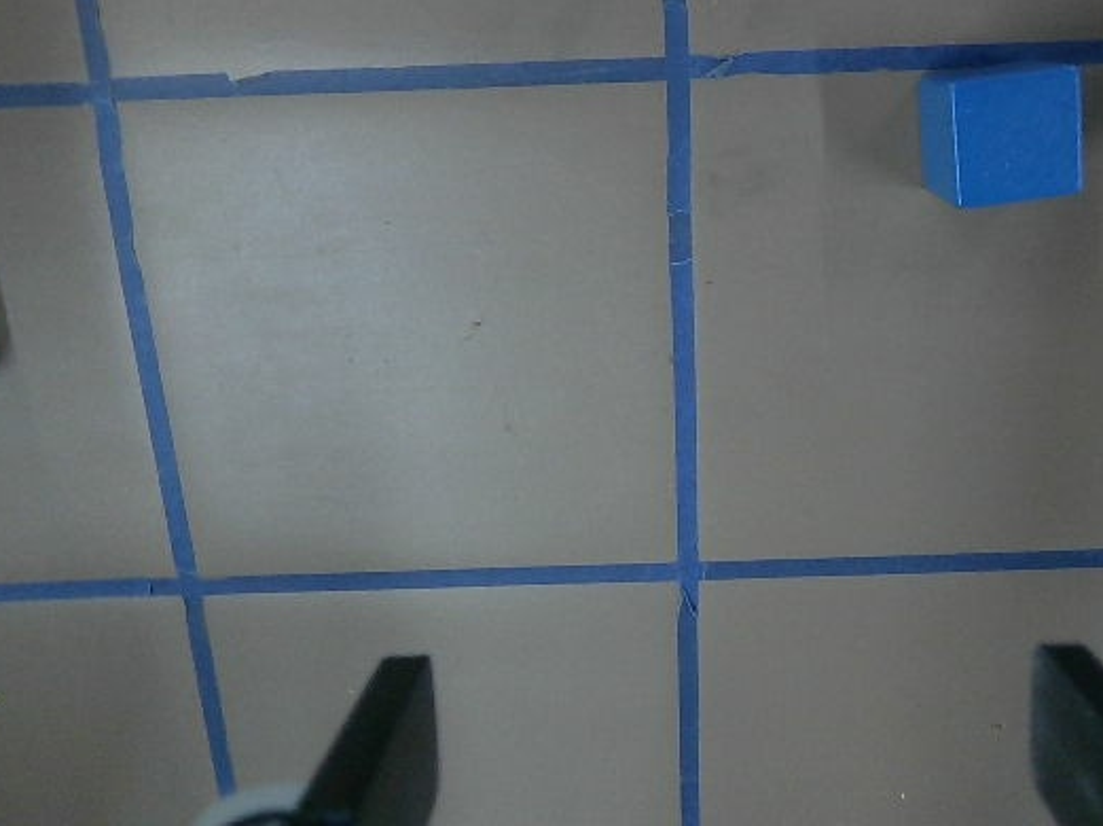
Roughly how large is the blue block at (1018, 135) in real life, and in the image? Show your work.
True size ≈ 6.3 cm
Endpoints: (921, 138), (1080, 134)
Apparent size = √((1080 - 921)² + (138 - 134)²) = 159 px
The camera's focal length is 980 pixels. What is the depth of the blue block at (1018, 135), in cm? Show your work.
Depth = focal length × true size / apparent size = 980 × 6.3 / 159 = 38.8 cm
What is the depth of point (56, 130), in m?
0.422
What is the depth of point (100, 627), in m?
0.490
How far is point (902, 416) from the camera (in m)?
0.459
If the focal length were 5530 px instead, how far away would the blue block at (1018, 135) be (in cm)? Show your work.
Depth = focal length × true size / apparent size = 5530 × 6.3 / 159 = 219.1 cm
